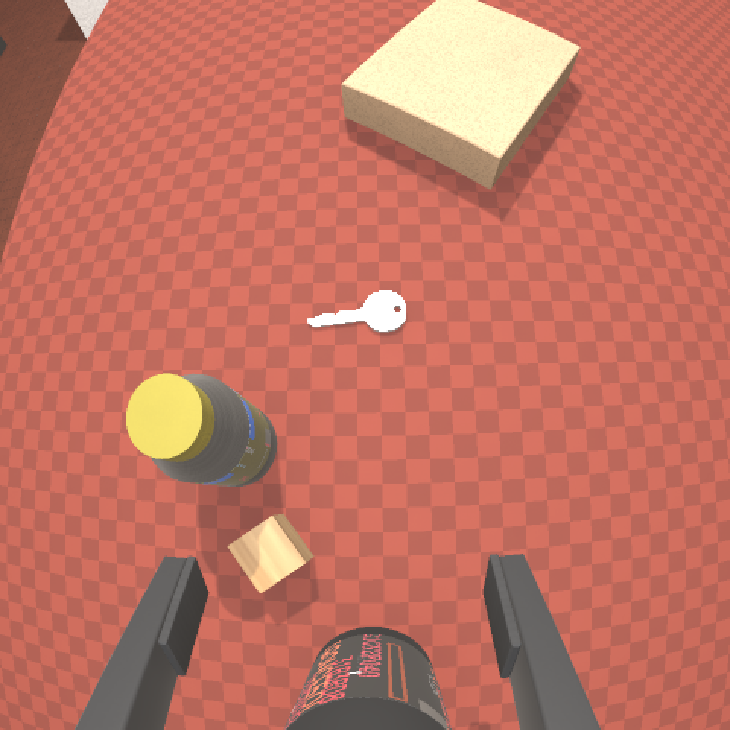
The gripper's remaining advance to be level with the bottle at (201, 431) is 51 millimeters.
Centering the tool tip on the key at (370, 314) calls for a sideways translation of 8 millimeters right.
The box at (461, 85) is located 277 millimeters from the end effector's fingertips.
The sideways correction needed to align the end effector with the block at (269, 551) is 38 millimeters left.
